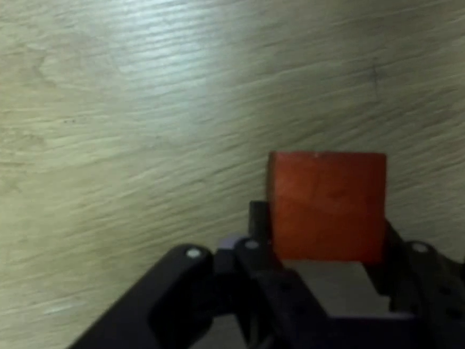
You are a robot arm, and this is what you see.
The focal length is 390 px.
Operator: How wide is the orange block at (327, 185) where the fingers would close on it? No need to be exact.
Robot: 4 cm
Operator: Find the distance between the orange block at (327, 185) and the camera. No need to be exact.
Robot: It's 14 cm away.
